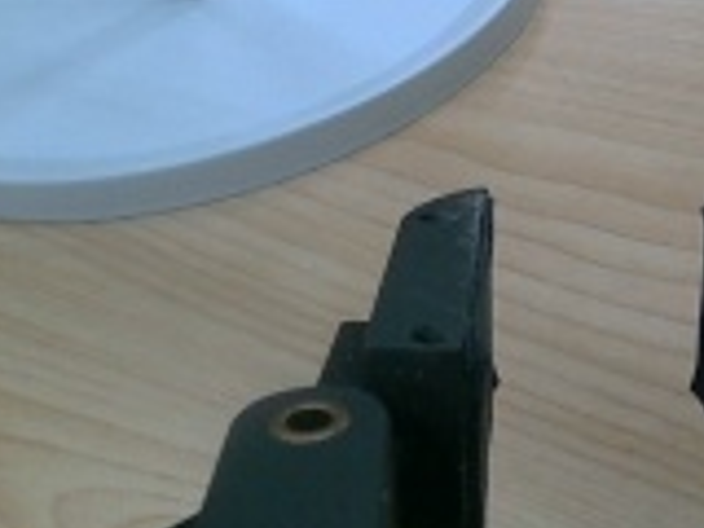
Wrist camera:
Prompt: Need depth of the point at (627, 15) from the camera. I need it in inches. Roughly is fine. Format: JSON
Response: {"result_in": 10}

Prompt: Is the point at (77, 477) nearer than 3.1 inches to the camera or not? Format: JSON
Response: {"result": false}

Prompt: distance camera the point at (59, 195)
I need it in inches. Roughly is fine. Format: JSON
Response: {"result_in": 10}

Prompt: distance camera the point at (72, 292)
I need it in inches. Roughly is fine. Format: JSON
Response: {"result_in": 9}

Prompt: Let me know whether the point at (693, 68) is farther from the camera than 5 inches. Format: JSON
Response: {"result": true}

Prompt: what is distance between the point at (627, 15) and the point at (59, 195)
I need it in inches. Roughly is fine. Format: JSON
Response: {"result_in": 6}

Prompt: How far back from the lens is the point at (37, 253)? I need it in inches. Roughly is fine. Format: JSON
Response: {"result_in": 10}

